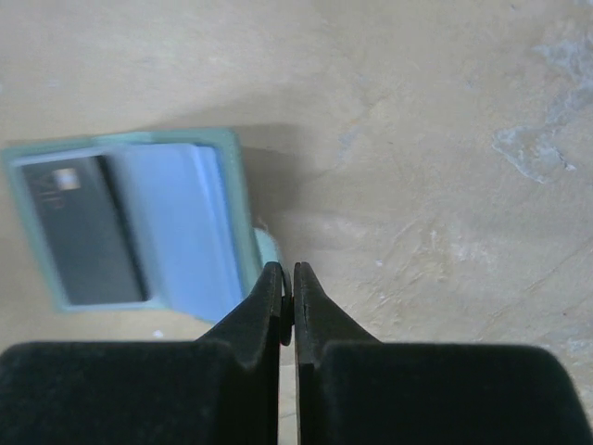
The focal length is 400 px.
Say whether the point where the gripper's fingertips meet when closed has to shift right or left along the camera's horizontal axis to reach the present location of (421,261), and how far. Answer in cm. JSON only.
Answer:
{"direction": "right", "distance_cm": 6.6}

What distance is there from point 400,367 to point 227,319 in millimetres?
64

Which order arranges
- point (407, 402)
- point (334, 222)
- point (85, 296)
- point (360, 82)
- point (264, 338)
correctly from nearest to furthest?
point (407, 402) < point (264, 338) < point (360, 82) < point (334, 222) < point (85, 296)

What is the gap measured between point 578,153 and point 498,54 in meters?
0.056

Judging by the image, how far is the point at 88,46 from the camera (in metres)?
0.195

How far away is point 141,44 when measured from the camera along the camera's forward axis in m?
0.190

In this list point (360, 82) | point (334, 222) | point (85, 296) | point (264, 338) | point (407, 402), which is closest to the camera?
point (407, 402)

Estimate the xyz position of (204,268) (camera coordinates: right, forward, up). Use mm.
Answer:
(-49, 212, -24)

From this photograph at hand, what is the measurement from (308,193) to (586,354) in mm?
167

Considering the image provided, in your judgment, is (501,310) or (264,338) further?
(501,310)

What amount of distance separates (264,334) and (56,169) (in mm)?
188

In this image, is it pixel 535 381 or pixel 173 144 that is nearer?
pixel 535 381

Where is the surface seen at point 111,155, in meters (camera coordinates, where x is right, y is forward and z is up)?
(-0.096, 0.207, 0.035)

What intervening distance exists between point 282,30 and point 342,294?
13.3 centimetres

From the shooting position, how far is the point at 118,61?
0.638 ft

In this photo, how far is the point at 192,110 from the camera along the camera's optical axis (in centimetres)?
19.7

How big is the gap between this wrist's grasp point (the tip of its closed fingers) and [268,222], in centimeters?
6.5

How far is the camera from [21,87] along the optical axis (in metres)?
0.208

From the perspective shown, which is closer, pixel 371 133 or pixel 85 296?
pixel 371 133

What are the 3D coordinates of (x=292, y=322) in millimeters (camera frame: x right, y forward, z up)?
(-1, 96, -24)

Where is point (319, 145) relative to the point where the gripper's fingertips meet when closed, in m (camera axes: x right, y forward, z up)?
(0.014, 0.043, 0.054)

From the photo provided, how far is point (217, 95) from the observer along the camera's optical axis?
19.2 cm

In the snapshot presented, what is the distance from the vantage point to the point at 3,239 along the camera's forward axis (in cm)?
24.5

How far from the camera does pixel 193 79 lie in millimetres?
192

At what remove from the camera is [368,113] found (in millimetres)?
184

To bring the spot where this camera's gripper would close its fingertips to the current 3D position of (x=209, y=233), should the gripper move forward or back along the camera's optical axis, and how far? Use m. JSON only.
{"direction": "forward", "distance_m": 0.053}

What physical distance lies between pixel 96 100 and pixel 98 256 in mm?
85
